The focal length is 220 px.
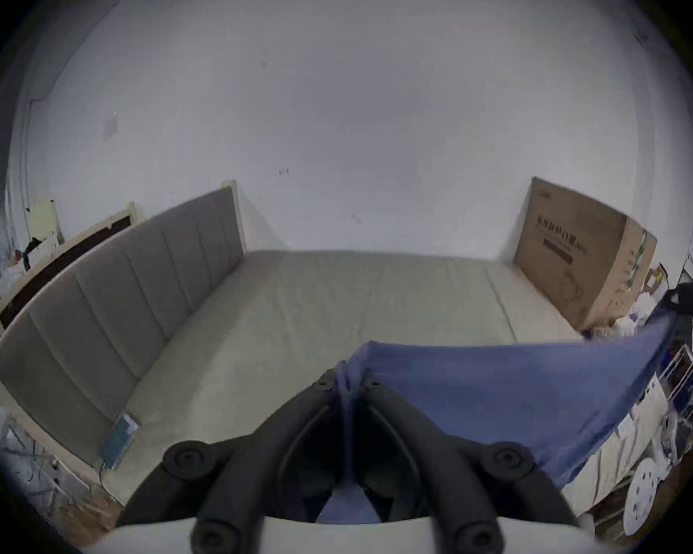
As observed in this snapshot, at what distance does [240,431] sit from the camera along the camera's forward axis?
347 mm

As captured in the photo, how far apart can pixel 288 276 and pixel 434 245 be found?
0.71m

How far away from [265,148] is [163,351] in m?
0.91

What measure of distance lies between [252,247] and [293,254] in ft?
0.86

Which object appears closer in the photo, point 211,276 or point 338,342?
point 338,342

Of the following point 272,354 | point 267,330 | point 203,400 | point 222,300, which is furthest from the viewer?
point 222,300

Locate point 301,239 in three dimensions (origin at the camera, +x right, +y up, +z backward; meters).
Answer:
(-0.229, 0.191, -1.082)

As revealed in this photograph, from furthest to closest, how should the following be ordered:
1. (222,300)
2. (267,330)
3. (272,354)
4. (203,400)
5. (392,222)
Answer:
(392,222)
(222,300)
(267,330)
(272,354)
(203,400)

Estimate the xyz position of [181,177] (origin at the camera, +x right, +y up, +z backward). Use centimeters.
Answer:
(-92.1, 55.5, -91.9)

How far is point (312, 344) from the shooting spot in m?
0.57

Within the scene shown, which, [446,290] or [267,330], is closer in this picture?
[267,330]

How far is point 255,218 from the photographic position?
103.5 cm

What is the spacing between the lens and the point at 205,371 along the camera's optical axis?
0.47 metres

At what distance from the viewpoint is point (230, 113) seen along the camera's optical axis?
75.4 centimetres

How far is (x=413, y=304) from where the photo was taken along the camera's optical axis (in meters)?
0.72

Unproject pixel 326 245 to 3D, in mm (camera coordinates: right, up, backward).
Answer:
(-102, 157, -1089)

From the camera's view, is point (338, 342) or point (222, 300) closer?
point (338, 342)

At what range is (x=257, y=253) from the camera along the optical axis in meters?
1.09

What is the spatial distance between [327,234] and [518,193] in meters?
1.02

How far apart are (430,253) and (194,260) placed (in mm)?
1054

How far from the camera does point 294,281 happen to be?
847mm

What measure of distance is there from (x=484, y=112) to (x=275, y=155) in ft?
3.21

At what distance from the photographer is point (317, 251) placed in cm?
109.6
